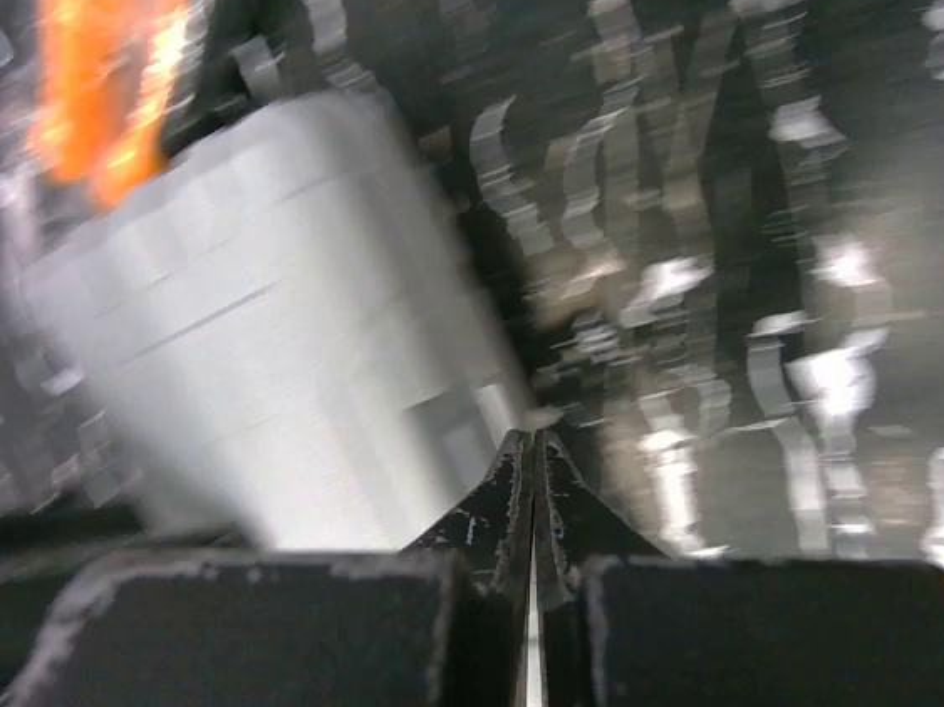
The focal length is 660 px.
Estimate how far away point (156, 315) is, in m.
0.164
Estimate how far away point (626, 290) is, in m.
0.173
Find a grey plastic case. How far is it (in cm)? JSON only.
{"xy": [280, 334], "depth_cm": 15.3}
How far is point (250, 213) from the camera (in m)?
0.146
